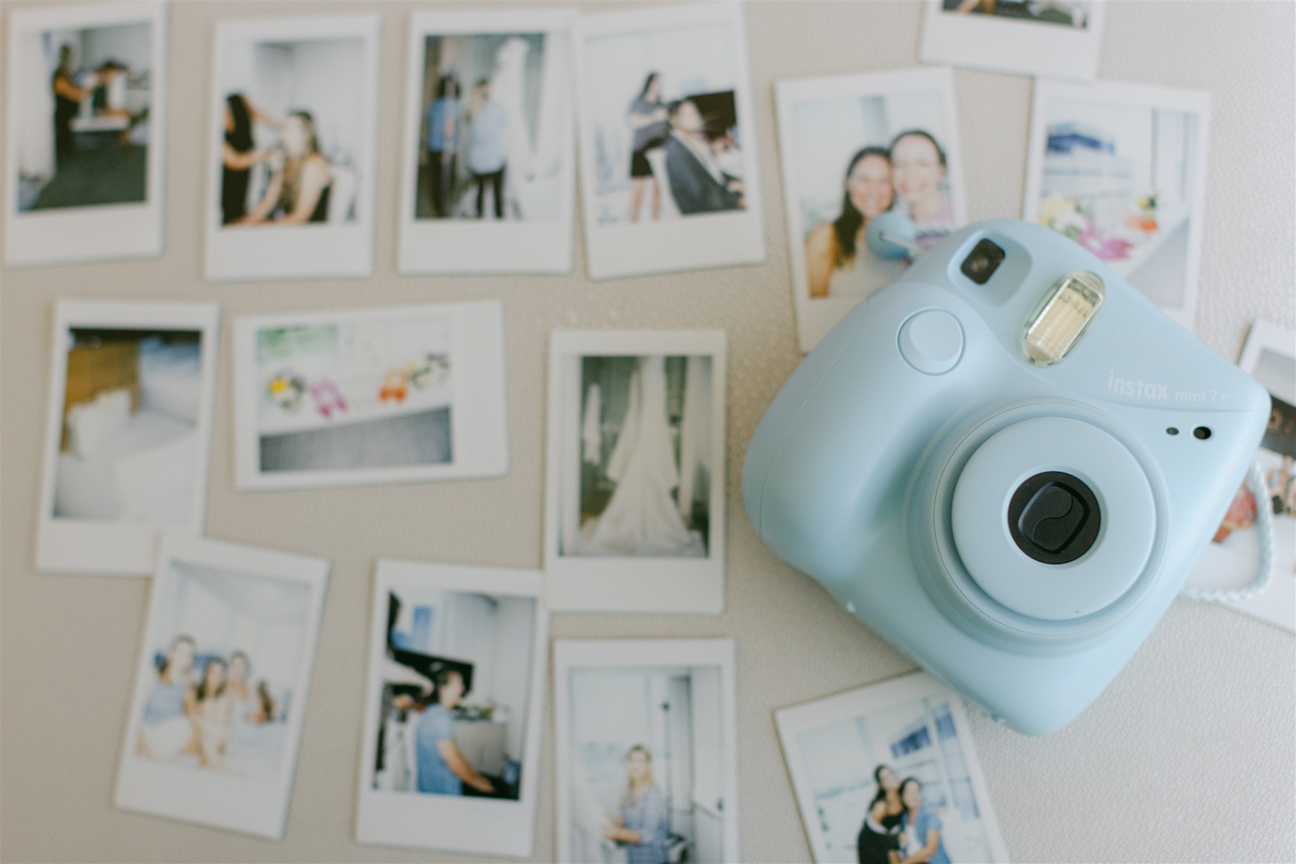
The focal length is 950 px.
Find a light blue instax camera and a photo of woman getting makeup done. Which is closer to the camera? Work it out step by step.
Light blue instax camera: at (1003, 465), depth: about 22.1 cm
Photo of woman getting makeup done: at (292, 148), depth: about 30.5 cm
Comparison: 22.1 < 30.5
Answer: light blue instax camera
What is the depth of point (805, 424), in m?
0.231
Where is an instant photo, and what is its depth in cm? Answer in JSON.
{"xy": [222, 685], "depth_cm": 29.7}
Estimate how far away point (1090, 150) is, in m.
0.289
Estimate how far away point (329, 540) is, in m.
0.295
